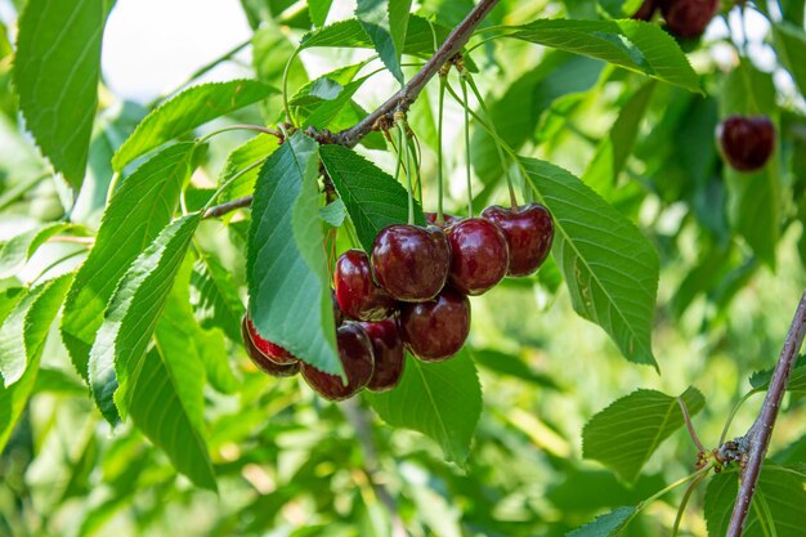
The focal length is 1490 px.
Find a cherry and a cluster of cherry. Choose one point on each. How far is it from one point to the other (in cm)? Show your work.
Cherry: at (411, 262), depth ~ 44.2 cm
Cluster of cherry: at (412, 294), depth ~ 45.2 cm
Gap in the image plane ~ 1.0 cm
Depth gap = 45.2 - 44.2 = 1.0 cm
Straight-line distance = sqrt(gap in the image plane**2 + depth gap**2) = sqrt(1.0**2 + 1.0**2) = 1.4 cm
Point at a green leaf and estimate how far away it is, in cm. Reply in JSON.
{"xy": [292, 258], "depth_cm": 41.3}
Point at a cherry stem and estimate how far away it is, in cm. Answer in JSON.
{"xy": [439, 148], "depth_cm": 48.8}
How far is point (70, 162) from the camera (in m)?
0.405
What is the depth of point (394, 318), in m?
0.492
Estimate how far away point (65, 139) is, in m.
0.402
